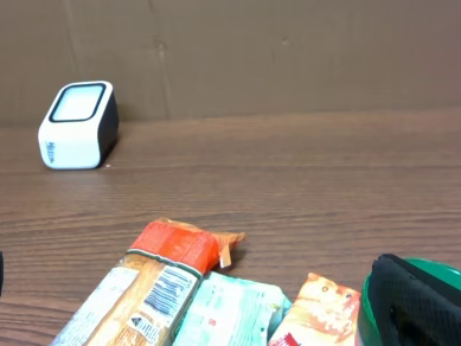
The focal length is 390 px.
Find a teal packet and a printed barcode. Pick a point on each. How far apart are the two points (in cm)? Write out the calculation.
Teal packet: at (239, 308), depth ≈ 27.2 cm
Printed barcode: at (175, 281), depth ≈ 29.0 cm
Gap in the image plane ≈ 4.8 cm
Depth gap = 29.0 − 27.2 = 1.8 cm
Distance = √(gap in the image plane² + depth gap²) = √(4.8² + 1.8²) = 5.1 cm
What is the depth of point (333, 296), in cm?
26.9
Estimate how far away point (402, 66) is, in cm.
55.0
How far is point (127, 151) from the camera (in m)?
0.573
